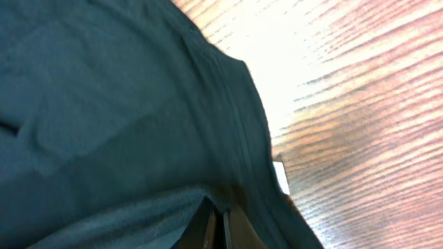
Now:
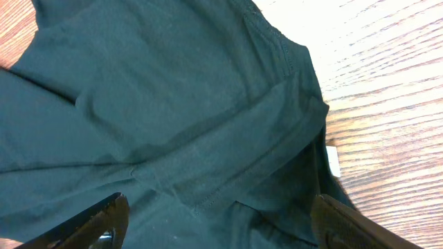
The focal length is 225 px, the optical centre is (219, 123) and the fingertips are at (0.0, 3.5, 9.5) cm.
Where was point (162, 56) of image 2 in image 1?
[106, 80]
